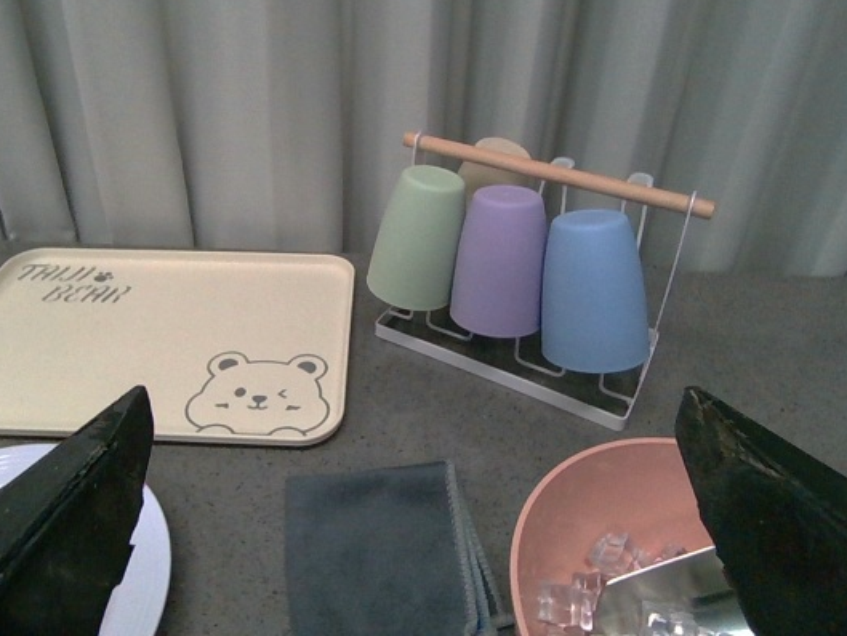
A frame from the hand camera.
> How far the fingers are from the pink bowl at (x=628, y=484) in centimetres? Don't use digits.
Thirty-two centimetres.
